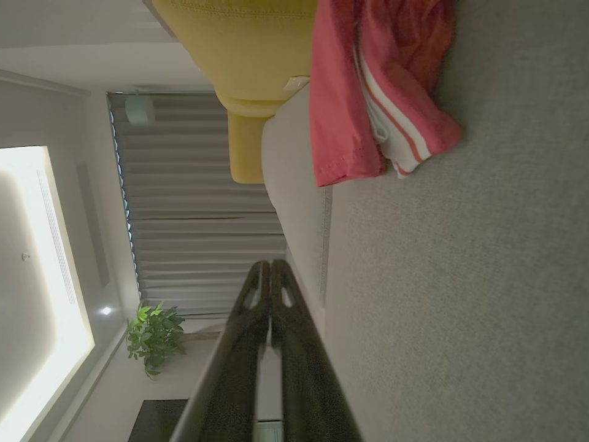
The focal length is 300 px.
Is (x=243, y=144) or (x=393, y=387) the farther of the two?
(x=243, y=144)

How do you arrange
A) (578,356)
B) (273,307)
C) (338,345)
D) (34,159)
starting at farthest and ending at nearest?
(34,159) > (338,345) > (578,356) > (273,307)

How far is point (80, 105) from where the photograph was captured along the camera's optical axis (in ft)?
10.824

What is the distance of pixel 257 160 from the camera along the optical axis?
9.517ft

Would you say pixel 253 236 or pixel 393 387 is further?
pixel 253 236

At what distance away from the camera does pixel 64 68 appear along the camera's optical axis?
2.079 m

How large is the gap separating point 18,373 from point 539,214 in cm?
338.8

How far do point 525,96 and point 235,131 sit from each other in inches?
111.46

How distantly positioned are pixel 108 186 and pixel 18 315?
1796 millimetres

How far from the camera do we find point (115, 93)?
3.384m

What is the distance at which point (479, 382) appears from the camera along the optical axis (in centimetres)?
15.4

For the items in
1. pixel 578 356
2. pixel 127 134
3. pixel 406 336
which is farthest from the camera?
pixel 127 134

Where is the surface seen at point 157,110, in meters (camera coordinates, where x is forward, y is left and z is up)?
(3.516, 1.617, 1.300)

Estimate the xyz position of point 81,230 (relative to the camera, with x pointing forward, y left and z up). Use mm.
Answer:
(3191, 2411, -99)

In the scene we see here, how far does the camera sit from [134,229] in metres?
3.805

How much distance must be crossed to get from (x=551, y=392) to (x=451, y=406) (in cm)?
6.4

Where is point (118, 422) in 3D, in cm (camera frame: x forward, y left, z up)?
(251.6, 165.1, -189.1)

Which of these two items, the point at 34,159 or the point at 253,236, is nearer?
the point at 34,159

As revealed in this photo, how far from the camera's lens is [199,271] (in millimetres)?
4077

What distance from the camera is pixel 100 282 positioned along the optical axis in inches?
138.34

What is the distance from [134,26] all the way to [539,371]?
203.5cm

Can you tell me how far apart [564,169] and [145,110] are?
3.735 meters

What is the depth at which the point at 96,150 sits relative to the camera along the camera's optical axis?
345.0cm
